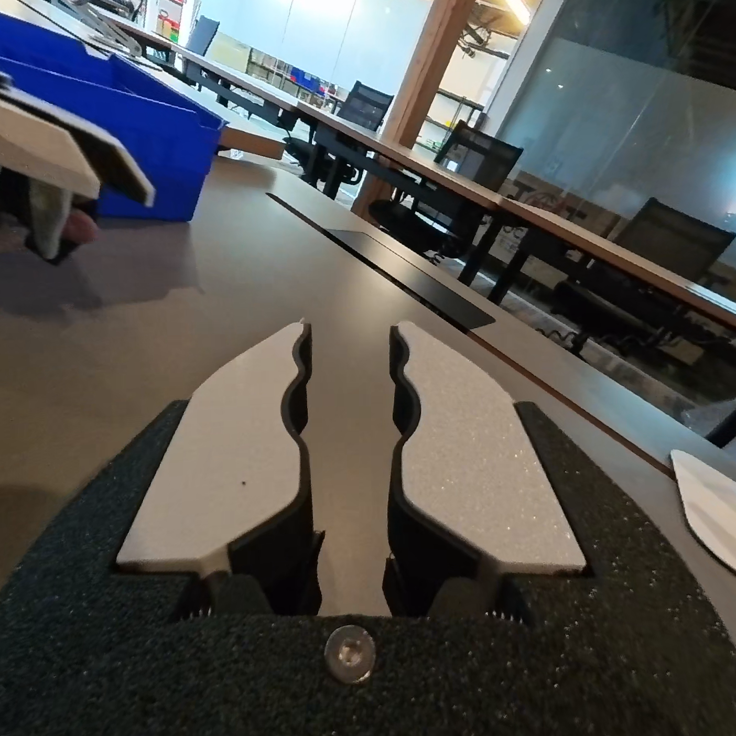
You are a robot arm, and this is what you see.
Guess how far the spot at pixel (729,186) is from the lens. [feet] No need to be exact. Number only.
Answer:
10
Along the viewing direction, how far away is the spot at pixel (610,356)? [feet] No need to be exact. Number only.
Answer:
11
Where along the depth axis is the spot at pixel (145,146), counting from the camera? [feet] No need to be exact. Number only.
Answer:
1
How far is the spot at pixel (573,140) from me, looking through this camera? [feet] No need to be exact. Number only.
Answer:
11
Distance of the spot at pixel (731,138) from camera < 5 ft? Yes or no?
Answer:
No.
how far is the spot at pixel (145,146) from the spot at pixel (729,186) in real life
[feet] No need to be exact. Number only.
Answer:
12
